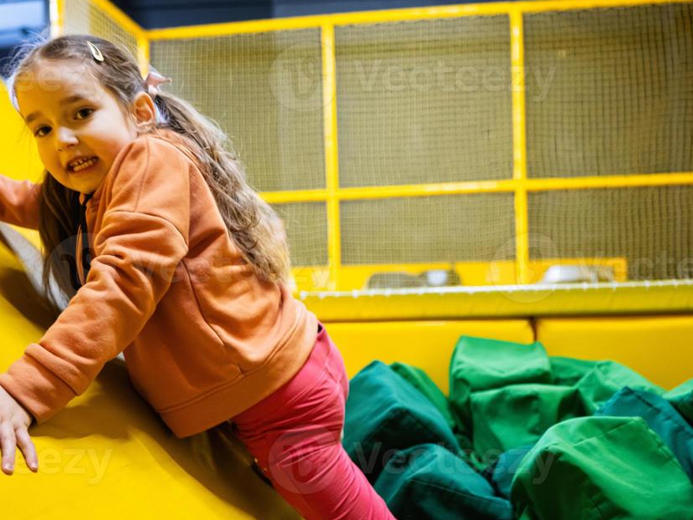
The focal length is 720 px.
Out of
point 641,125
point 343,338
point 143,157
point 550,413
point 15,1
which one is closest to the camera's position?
point 143,157

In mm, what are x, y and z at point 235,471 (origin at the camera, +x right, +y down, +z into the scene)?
(-169, 323, 1076)

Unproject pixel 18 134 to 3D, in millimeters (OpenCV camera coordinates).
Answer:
(-678, -259, 1510)

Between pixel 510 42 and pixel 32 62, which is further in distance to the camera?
pixel 510 42

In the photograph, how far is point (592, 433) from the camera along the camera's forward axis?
1.12m

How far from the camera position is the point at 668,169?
4495 millimetres

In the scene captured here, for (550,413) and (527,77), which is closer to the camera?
(550,413)

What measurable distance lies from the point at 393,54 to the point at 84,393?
13.7 feet

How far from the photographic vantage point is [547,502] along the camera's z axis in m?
1.06

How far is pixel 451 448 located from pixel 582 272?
10.4 ft

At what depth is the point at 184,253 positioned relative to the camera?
906 millimetres

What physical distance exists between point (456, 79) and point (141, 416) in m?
4.12

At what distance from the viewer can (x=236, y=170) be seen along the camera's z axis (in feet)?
3.63

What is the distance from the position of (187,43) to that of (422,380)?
3.91 metres

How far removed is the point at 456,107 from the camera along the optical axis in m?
4.70

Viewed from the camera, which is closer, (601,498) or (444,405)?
(601,498)

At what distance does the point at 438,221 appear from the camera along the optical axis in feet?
15.3

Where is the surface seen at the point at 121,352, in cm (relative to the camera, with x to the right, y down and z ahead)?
(-30, 12, 95)

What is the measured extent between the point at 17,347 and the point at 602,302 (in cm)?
145

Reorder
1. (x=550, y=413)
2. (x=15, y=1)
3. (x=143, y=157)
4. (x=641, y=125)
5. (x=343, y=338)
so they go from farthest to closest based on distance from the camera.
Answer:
(x=15, y=1)
(x=641, y=125)
(x=343, y=338)
(x=550, y=413)
(x=143, y=157)

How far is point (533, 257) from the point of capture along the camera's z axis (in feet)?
14.8

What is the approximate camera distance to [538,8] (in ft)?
14.9

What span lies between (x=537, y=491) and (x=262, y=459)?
0.42 m
